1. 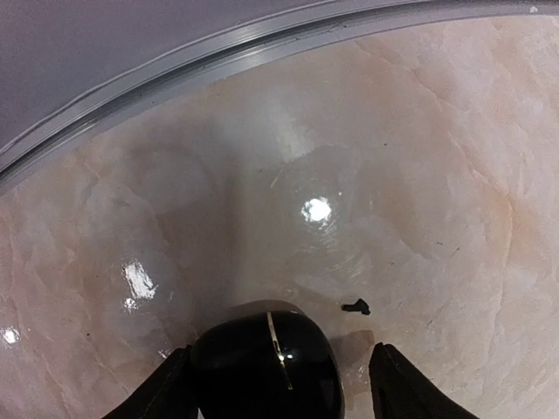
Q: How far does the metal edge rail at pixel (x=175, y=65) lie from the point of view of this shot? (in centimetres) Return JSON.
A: {"result_cm": 9.7}
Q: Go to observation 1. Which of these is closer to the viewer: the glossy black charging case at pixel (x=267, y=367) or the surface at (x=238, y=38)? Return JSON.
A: {"result": "glossy black charging case at pixel (x=267, y=367)"}
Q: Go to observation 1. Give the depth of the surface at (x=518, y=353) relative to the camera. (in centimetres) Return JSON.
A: {"result_cm": 11.0}
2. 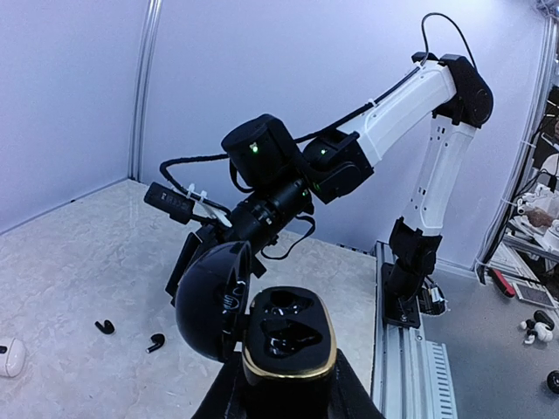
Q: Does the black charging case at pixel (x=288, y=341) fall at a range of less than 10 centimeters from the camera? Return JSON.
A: {"result": true}
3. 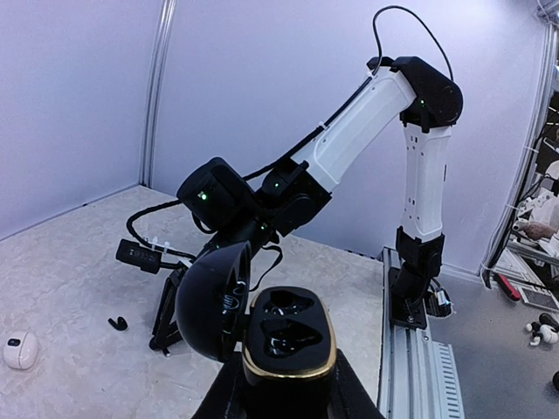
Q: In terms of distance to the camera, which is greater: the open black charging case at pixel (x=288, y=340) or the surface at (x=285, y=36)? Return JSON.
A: {"result": "surface at (x=285, y=36)"}
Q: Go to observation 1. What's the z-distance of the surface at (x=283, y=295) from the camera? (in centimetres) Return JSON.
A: {"result_cm": 9.8}
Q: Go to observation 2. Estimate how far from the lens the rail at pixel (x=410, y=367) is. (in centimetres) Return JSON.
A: {"result_cm": 38.3}
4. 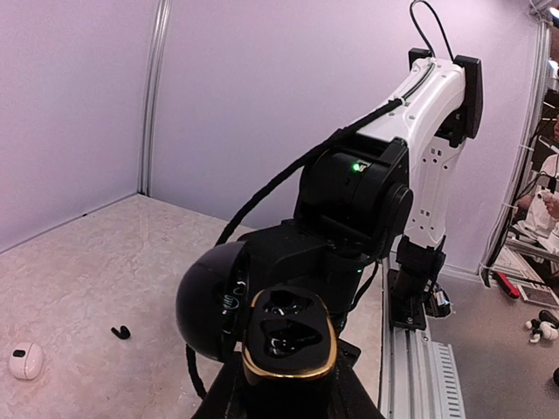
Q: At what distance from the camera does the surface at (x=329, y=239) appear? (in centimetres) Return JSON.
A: {"result_cm": 21.0}
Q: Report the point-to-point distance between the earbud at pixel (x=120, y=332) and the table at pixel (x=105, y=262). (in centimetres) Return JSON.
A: {"result_cm": 19.9}
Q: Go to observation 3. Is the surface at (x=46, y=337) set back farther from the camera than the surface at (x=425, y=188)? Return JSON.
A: {"result": false}
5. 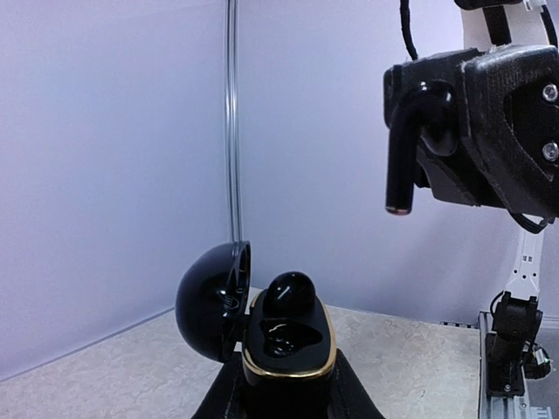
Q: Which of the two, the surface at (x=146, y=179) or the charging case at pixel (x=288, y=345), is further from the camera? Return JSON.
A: {"result": "surface at (x=146, y=179)"}
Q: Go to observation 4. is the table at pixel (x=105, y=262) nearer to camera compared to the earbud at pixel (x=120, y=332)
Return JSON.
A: {"result": false}
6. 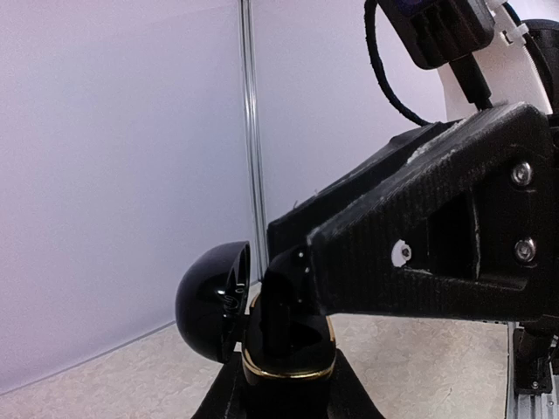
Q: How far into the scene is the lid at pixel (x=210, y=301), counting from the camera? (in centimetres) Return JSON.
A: {"result_cm": 8.1}
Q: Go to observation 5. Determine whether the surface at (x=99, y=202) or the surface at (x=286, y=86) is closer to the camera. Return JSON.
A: {"result": "surface at (x=99, y=202)"}
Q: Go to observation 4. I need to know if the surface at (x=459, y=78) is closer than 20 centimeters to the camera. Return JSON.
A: {"result": false}
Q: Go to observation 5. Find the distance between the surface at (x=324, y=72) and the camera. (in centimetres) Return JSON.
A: {"result_cm": 75.5}
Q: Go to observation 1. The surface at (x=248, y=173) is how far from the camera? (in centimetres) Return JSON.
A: {"result_cm": 9.6}
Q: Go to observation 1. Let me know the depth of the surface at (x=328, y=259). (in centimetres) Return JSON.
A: {"result_cm": 9.9}
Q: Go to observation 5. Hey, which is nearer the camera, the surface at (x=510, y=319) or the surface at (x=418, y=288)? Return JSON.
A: {"result": "surface at (x=510, y=319)"}
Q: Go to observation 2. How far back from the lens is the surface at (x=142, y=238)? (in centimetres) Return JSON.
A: {"result_cm": 56.4}
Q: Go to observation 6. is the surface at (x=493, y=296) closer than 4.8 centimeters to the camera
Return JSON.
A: {"result": false}
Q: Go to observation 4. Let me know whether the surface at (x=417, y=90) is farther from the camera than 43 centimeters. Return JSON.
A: {"result": false}
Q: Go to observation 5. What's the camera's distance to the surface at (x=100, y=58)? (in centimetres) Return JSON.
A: {"result_cm": 54.6}
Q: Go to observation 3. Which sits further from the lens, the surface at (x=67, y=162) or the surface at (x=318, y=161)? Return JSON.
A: {"result": "surface at (x=67, y=162)"}
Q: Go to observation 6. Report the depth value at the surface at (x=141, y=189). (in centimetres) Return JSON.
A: {"result_cm": 65.8}
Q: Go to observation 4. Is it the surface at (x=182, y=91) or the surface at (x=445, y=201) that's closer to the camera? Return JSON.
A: {"result": "surface at (x=445, y=201)"}
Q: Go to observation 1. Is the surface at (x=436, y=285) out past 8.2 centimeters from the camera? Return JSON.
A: {"result": true}
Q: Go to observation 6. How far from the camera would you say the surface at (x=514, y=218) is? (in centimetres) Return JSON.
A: {"result_cm": 6.3}
